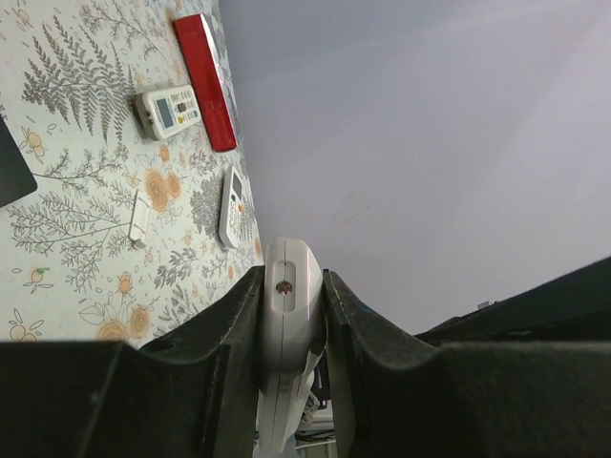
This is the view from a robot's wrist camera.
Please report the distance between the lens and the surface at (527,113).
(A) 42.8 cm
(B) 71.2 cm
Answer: B
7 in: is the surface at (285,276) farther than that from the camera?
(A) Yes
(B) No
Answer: B
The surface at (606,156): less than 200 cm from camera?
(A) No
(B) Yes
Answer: B
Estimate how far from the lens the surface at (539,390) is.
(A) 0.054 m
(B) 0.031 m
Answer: B
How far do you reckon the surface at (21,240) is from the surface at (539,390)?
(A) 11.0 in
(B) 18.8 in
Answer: A
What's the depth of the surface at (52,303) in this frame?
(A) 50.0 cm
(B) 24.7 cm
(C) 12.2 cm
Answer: B
